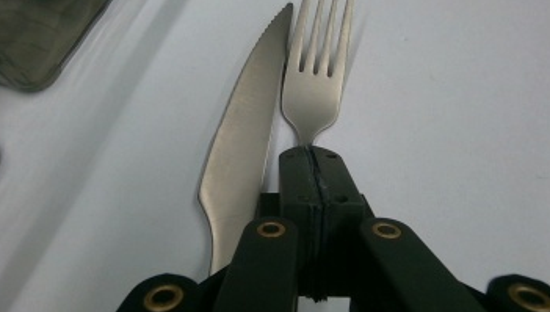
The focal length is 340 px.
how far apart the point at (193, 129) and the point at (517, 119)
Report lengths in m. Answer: 0.129 m
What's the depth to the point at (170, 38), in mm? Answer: 143 mm from the camera.
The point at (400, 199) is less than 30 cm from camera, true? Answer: Yes
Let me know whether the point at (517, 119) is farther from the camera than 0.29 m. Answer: No
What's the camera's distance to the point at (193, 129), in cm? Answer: The point at (193, 129) sits about 12.6 cm away.
